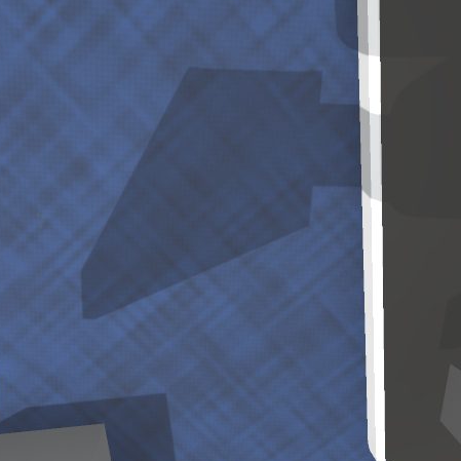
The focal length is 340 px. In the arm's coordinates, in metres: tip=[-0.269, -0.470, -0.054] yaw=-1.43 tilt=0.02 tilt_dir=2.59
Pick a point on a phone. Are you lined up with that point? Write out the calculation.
Phone: at (436, 206)
Where the gripper would land: (213, 328)
Gap right in the image ≈ 0.057 m
Gap up in the image ≈ 0.040 m
Image right, in the arm's axes = (cos(yaw), sin(yaw)) = (cos(-1.43), sin(-1.43)) = (0.140, -0.990)
Image up, in the arm's axes = (-sin(yaw), cos(yaw)) = (0.990, 0.140)
Move = gap right × image right + gap up × image up = 0.057 × (0.140, -0.990) + 0.040 × (0.990, 0.140) = (0.048, -0.051) m
New position = tip + move = (-0.269, -0.470) + (0.048, -0.051) = (-0.221, -0.521) m
Distance to move = √(0.048² + (-0.051)²) = 0.070 m
Lined up (within 0.02 m)? 0.070 ≥ 0.02, so no
